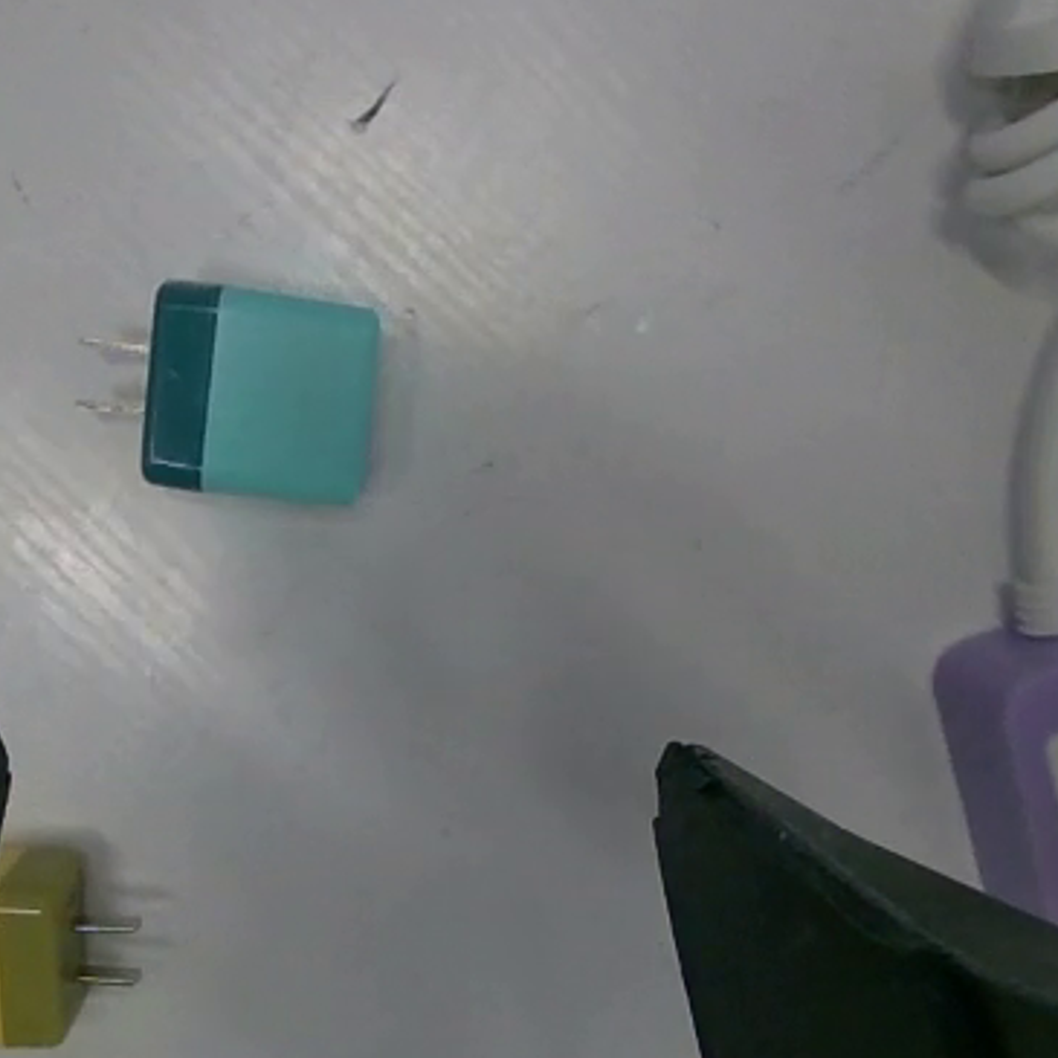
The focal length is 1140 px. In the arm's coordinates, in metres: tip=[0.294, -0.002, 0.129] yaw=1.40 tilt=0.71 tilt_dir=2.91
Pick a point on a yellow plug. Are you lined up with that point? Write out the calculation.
Yellow plug: pixel (24, 984)
Spot straight below the gripper: (324, 618)
Offset right in the picture ≈ -0.067 m
Offset up in the picture ≈ -0.081 m
Picture right, in the arm's axes = (cos(yaw), sin(yaw)) = (cos(1.40), sin(1.40)) = (0.170, 0.985)
Picture up, in the arm's axes = (-sin(yaw), cos(yaw)) = (-0.985, 0.170)
Move = offset right · picture right + offset up · picture up = -0.067 · (0.170, 0.985) + (-0.081) · (-0.985, 0.170) = (0.068, -0.080) m
Target = tip + move = (0.294, -0.002) + (0.068, -0.080) = (0.362, -0.082) m
Length of the move = √(0.068² + (-0.080)²) = 0.105 m
Lined up (within 0.02 m)? 0.105 ≥ 0.02, so no
